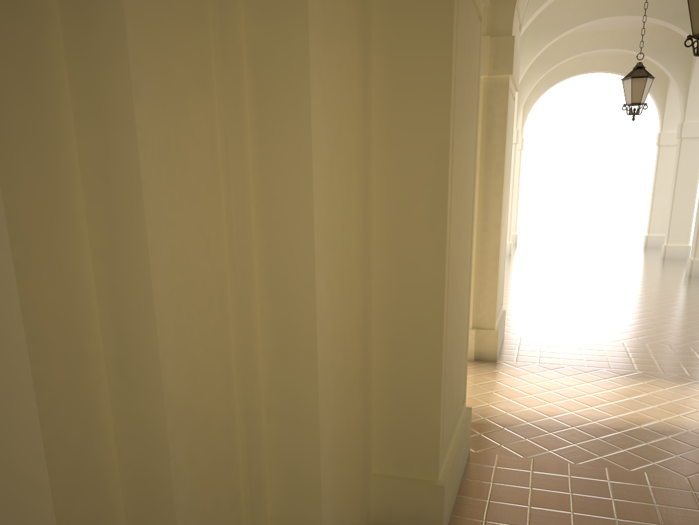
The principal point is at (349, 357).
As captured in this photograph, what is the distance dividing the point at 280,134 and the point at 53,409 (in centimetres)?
149

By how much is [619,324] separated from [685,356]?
6.55 feet

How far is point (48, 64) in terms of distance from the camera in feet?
6.47

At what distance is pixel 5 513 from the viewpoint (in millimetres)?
2224

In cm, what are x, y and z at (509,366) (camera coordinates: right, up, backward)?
(211, -12, -789)

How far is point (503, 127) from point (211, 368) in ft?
20.1

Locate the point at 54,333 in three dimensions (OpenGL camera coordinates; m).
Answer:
(-1.03, 0.09, -2.08)

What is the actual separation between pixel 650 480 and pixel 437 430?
2.15 metres

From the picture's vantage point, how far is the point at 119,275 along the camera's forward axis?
2206mm

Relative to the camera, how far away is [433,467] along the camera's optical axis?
396 cm

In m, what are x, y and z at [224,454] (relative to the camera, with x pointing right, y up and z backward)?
(-0.58, -0.45, -2.79)

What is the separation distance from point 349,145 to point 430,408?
1692 millimetres

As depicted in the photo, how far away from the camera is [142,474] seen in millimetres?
2430

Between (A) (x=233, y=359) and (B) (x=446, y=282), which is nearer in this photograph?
(A) (x=233, y=359)

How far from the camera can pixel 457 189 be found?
12.5ft

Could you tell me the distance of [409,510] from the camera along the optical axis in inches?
159

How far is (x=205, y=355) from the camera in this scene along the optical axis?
256cm

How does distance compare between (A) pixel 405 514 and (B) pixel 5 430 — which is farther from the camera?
(A) pixel 405 514

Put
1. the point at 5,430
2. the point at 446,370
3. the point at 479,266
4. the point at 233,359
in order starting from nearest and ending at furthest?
the point at 5,430, the point at 233,359, the point at 446,370, the point at 479,266

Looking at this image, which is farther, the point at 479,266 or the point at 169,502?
the point at 479,266

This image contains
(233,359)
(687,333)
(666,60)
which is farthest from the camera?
(666,60)

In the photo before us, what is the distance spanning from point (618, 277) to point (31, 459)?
15.6 metres

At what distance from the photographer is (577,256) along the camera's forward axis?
19.8 m
